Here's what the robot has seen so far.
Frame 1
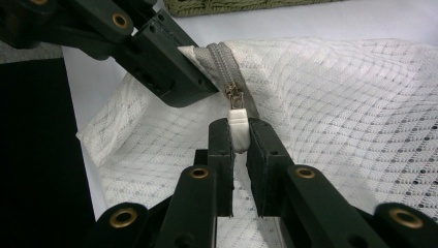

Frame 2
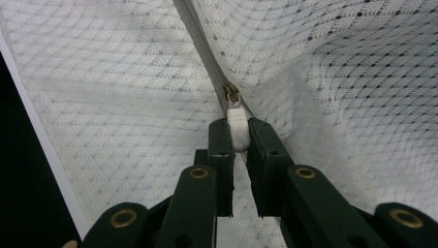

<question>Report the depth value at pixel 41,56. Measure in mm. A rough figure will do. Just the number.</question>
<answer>120</answer>
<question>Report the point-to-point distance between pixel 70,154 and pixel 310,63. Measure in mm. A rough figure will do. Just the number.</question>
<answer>145</answer>
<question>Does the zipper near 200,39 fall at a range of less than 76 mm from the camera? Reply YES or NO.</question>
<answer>NO</answer>
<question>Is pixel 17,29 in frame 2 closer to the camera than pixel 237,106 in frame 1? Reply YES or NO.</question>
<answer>NO</answer>
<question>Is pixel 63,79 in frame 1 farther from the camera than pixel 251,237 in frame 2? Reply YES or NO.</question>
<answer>YES</answer>
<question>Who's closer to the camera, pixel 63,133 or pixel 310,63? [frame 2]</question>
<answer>pixel 63,133</answer>
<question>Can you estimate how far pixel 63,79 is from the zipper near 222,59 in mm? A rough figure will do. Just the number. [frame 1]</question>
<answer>108</answer>
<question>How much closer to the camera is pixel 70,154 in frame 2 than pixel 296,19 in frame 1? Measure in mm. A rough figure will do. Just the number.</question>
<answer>97</answer>
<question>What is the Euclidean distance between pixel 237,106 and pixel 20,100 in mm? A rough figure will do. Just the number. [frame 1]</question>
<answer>129</answer>
